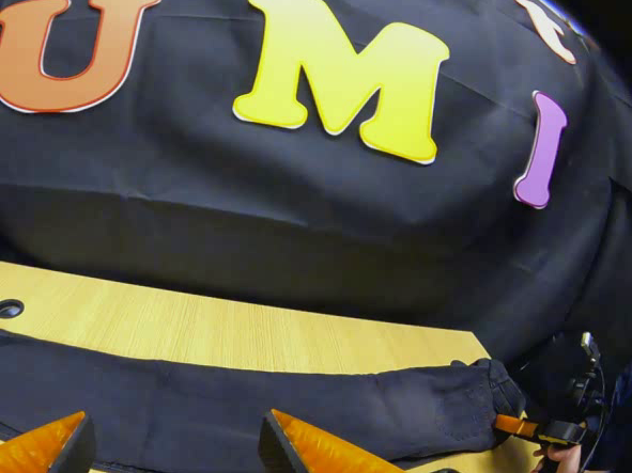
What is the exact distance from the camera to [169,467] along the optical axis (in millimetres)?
235

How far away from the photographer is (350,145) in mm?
576

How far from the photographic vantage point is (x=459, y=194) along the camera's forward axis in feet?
2.166

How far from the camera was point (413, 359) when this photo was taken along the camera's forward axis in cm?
61.8

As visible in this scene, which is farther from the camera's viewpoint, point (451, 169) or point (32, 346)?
point (451, 169)

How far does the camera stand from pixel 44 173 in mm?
448

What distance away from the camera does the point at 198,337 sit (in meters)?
0.475

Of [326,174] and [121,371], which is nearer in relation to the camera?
[121,371]

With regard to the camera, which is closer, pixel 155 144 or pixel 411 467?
pixel 411 467

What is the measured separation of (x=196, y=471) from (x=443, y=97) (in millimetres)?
747

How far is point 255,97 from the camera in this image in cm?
50.8

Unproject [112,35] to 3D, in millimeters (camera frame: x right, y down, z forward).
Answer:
(-284, -409, 414)

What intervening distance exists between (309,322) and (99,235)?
43.0 cm

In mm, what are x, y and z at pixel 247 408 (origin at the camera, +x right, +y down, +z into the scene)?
(-68, 231, 355)

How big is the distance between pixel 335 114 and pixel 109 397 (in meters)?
0.573

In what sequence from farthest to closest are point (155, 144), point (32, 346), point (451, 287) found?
point (451, 287), point (155, 144), point (32, 346)

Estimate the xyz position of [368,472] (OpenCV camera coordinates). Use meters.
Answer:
(0.026, 0.083, 0.088)

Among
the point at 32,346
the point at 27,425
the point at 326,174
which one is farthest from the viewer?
the point at 326,174

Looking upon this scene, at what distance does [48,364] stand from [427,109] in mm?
758

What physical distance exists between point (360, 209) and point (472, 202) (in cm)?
26.5

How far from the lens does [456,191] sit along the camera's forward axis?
25.83 inches

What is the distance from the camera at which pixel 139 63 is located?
446 millimetres

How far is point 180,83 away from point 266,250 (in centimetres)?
35.5
